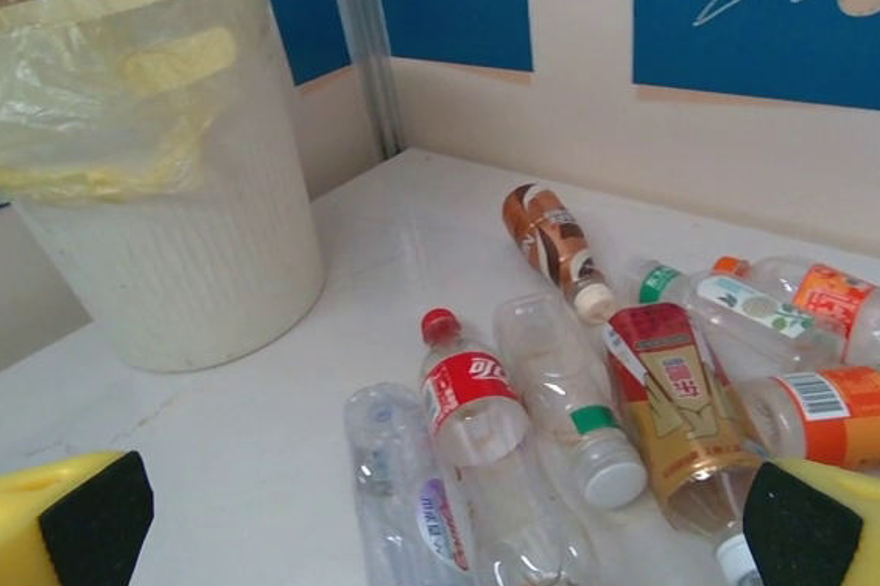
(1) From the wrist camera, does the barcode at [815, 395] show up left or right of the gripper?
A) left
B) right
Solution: B) right
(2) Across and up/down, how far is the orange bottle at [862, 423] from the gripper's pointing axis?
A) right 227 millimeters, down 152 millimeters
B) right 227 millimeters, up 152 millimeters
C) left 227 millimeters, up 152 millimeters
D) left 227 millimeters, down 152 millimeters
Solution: A) right 227 millimeters, down 152 millimeters
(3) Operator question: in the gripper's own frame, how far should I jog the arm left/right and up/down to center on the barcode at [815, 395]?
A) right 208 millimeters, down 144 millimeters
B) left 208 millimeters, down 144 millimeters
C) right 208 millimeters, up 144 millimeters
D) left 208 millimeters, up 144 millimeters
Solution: A) right 208 millimeters, down 144 millimeters
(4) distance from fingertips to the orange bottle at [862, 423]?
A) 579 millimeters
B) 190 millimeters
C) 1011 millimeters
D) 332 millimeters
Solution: D) 332 millimeters
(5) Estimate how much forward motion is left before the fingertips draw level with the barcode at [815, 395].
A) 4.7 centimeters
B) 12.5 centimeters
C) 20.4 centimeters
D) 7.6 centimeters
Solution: C) 20.4 centimeters
